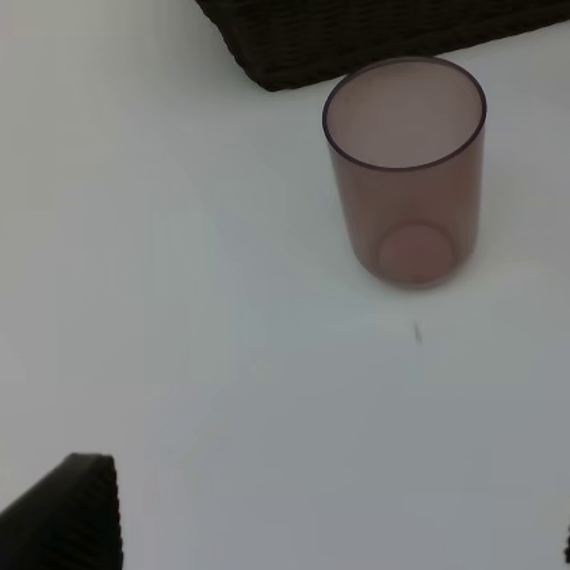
What left/right and up/down correction puts the dark basket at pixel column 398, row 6 dead ahead of the jaws in cm? Round it.
Answer: 4 to the right; 4 up
Operator question: is the translucent pinkish cup to the gripper's left in this view? Answer yes or no.
Answer: no
What's the forward offset of the translucent pinkish cup from the fingertips along the tool axis in cm? Round it.
Answer: 21
What is the remaining forward travel for the fingers to reach the dark basket in cm? Round it.
Answer: 38
